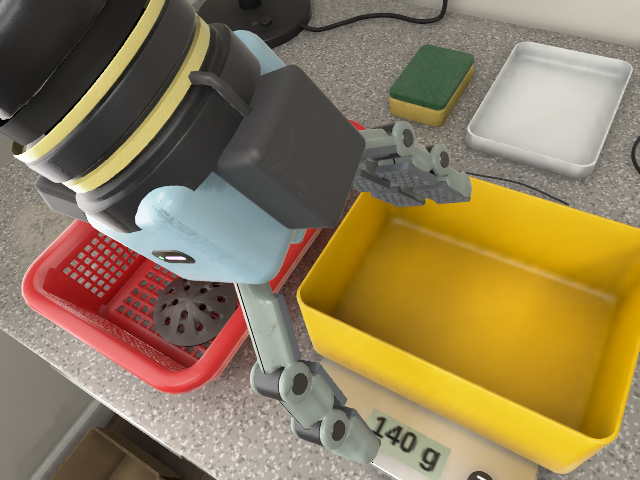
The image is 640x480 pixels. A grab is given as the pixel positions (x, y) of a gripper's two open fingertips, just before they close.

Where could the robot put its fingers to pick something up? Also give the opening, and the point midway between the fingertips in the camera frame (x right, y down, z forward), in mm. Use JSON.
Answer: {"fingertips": [[388, 94], [452, 122]], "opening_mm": 86, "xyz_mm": [111, -147, 566]}

